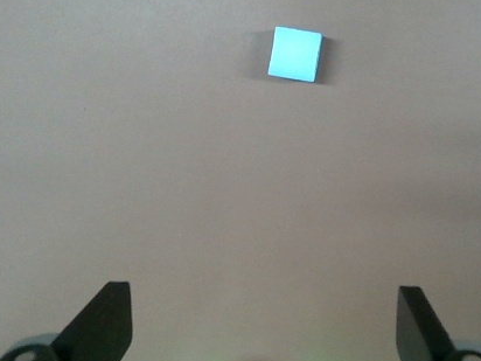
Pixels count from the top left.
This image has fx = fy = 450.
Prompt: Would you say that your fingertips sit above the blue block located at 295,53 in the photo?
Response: no

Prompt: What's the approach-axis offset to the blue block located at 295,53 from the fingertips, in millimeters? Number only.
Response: 420

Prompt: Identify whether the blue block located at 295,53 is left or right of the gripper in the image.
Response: right

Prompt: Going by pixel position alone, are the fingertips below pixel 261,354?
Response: no

